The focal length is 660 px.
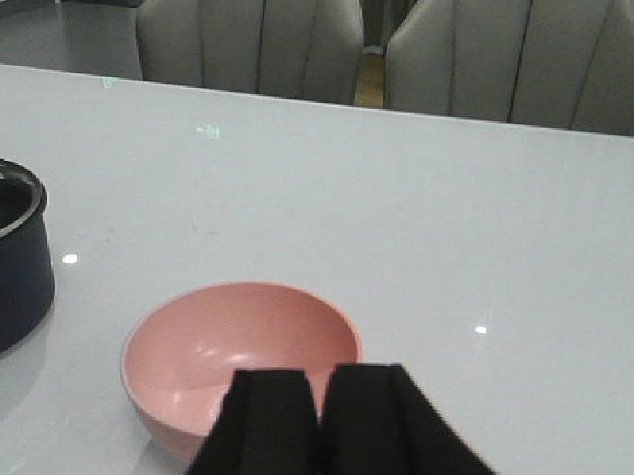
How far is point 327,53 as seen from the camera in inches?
51.96

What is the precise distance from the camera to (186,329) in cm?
42.2

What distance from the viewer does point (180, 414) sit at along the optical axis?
0.398 metres

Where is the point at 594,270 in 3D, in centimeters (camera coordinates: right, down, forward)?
(24.0, 2.9, 58.5)

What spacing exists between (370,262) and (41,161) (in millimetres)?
400

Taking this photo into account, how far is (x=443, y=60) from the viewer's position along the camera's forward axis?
1269 mm

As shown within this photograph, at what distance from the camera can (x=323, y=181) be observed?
724mm

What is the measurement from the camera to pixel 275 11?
1.397 metres

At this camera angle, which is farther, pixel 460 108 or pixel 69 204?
pixel 460 108

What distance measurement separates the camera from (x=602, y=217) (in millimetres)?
673

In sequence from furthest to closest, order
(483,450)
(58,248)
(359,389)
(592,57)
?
(592,57) → (58,248) → (483,450) → (359,389)

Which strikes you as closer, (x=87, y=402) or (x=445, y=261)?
(x=87, y=402)

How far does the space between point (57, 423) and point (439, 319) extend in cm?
27.8

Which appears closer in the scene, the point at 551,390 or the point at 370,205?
the point at 551,390

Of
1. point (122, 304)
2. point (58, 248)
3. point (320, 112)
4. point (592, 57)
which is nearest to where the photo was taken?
point (122, 304)

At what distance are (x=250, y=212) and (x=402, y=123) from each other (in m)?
0.329

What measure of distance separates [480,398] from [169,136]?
52.7 centimetres

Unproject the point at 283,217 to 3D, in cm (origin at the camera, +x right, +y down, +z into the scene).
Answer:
(-3.2, -1.9, 64.5)

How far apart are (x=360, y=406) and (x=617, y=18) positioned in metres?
1.265

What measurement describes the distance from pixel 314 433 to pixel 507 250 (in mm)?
544

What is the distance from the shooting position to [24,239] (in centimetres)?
43.7

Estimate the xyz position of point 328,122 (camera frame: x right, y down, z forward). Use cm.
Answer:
(1.5, -15.4, 88.7)

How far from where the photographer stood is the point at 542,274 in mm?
574
